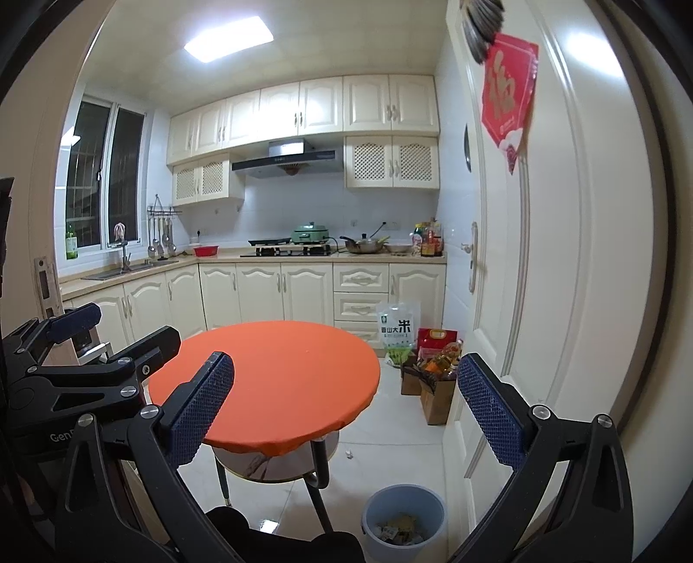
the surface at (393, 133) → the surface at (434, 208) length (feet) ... 2.6
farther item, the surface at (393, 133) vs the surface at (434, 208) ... surface at (434, 208)
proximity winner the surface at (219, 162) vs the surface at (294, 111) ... surface at (294, 111)
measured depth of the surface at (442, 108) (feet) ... 5.3
